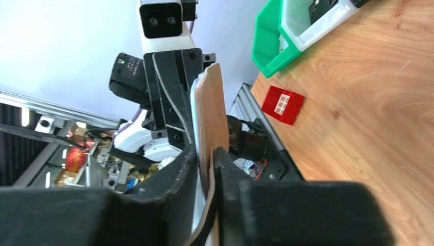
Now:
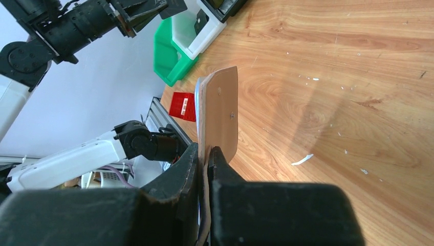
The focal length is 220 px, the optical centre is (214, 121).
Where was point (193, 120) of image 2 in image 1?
[291, 124]
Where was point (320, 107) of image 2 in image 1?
out of view
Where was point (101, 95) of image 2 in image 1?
hidden
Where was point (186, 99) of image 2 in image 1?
[284, 96]
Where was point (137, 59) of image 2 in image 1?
[234, 42]
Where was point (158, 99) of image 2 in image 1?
[249, 87]
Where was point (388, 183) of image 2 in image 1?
out of view
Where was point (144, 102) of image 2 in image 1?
[233, 88]
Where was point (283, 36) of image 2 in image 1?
out of view
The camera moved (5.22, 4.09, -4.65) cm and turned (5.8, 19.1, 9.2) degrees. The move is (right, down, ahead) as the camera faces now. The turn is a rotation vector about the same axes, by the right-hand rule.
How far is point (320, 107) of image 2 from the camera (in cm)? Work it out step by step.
In image 1: out of view, so can't triangulate
Depth ≈ 27.4 cm
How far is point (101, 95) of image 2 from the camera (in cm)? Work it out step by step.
In image 1: hidden, so can't triangulate
Depth ≈ 71.5 cm
